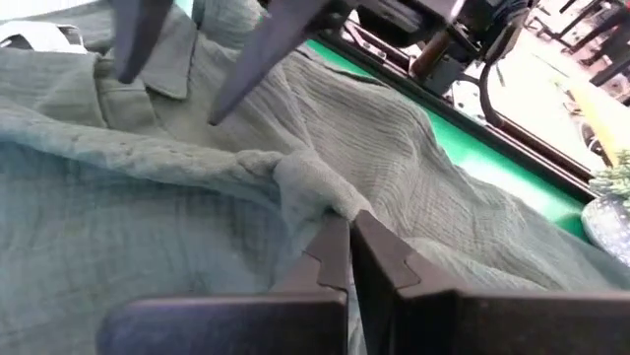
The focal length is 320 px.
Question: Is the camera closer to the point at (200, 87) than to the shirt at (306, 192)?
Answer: No.

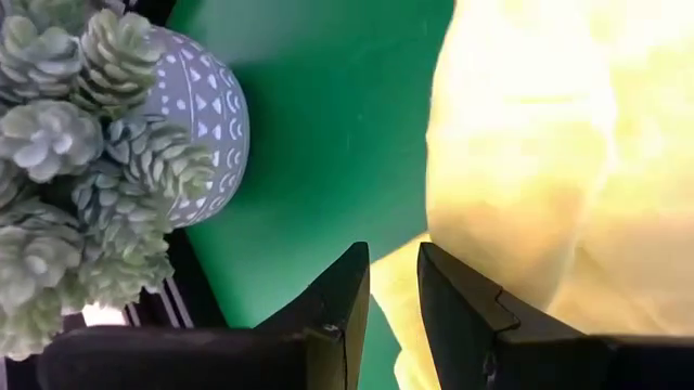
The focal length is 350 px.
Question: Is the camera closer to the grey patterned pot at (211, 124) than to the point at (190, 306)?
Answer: Yes.

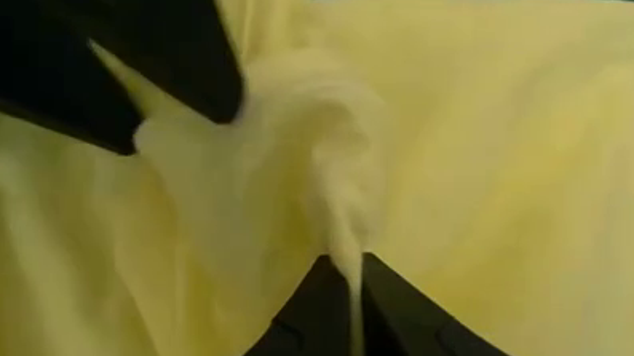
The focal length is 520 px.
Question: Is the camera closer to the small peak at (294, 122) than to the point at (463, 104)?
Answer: Yes.

